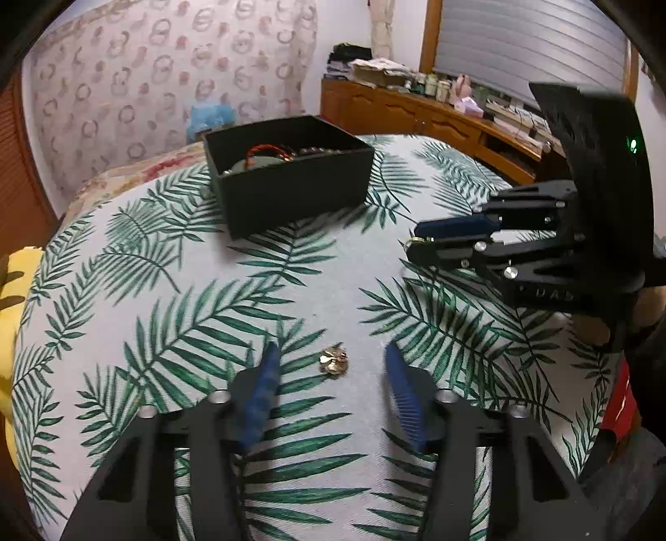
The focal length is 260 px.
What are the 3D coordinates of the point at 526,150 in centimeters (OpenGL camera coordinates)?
(89.0, 61.0, -80.0)

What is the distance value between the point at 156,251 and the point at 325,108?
2.263 m

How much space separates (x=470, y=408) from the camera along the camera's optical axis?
0.220ft

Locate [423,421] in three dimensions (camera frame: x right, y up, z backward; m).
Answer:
(0.028, -0.043, -0.068)

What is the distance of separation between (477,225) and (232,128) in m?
0.248

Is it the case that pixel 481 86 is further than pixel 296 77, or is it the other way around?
pixel 296 77

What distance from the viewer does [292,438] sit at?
4.15 inches

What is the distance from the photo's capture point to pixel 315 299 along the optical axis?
159 mm

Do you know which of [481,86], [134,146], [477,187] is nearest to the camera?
[477,187]

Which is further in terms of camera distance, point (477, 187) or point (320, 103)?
point (320, 103)

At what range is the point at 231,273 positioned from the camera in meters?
0.167

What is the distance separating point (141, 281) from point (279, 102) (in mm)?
2136

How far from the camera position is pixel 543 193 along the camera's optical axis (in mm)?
127

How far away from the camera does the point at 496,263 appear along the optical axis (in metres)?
0.113

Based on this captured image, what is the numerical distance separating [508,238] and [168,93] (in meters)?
2.121

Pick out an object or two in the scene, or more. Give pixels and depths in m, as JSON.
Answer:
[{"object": "charm", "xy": [333, 360], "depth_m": 0.131}]

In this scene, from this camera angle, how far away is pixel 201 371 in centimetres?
12.2

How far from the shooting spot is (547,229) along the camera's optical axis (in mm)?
128
